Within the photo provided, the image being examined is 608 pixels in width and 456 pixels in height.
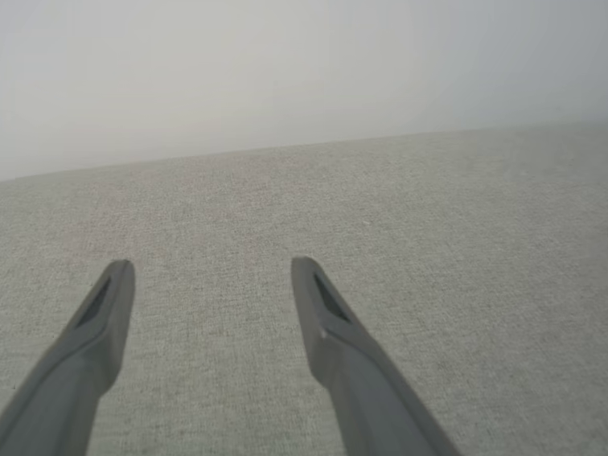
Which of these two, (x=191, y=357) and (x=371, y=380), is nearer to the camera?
(x=371, y=380)

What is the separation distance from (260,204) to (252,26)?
0.960ft

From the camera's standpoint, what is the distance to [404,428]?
0.067m

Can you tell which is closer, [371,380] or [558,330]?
[371,380]

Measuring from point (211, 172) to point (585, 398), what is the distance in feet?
0.978

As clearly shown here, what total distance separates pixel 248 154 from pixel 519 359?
0.293 meters

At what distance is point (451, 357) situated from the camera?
0.690 ft

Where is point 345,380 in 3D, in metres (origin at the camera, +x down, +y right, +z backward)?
(0.028, 0.007, -0.077)

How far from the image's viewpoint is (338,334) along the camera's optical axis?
83 mm

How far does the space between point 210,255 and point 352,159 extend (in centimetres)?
18.2

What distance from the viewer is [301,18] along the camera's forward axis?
0.493 metres

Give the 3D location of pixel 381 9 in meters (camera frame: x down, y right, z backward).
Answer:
(-0.281, 0.099, -0.516)

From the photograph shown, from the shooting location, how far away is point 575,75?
0.656 meters

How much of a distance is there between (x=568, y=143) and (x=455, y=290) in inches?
10.25

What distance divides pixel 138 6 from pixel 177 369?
432 mm

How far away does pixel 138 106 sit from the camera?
19.55 inches

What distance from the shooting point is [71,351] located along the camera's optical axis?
2.66 inches

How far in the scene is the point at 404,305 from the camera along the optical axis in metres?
0.233

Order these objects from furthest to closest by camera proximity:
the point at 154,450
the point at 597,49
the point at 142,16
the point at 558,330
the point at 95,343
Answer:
the point at 597,49 > the point at 142,16 > the point at 558,330 > the point at 154,450 > the point at 95,343

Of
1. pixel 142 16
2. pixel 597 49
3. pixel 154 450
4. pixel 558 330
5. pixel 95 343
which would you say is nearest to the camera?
pixel 95 343

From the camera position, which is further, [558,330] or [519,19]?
[519,19]

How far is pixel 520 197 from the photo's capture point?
0.322 m

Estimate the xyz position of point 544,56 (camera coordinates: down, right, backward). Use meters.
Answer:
(-0.248, 0.343, -0.622)
